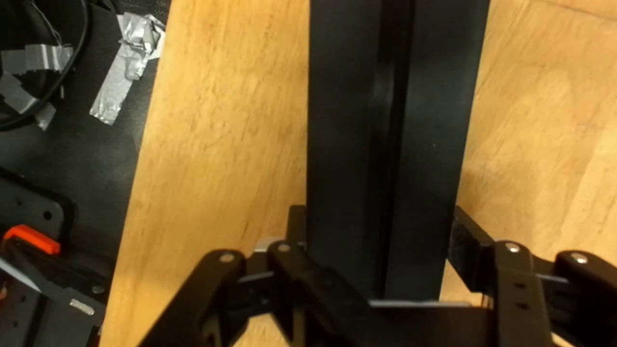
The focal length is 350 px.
<question>Say how far pixel <152, 185> is from the bar located at <395, 143>.</question>
<answer>5 inches</answer>
<question>Of the two, the bar located at <395, 143> and pixel <272, 284>, which one is farther back?</question>
<answer>The bar located at <395, 143></answer>
<question>6 inches: is pixel <120, 14> farther than that from the camera?</question>
<answer>Yes</answer>
<question>Looking at this photo, what's the depth of pixel <32, 292>?</question>
<answer>12 inches</answer>
<question>How far away does pixel <554, 106> sit from the point where this was shot?</question>
<answer>7 inches</answer>
<question>Need depth of pixel <475, 123> from the camera.</question>
<answer>7 inches</answer>
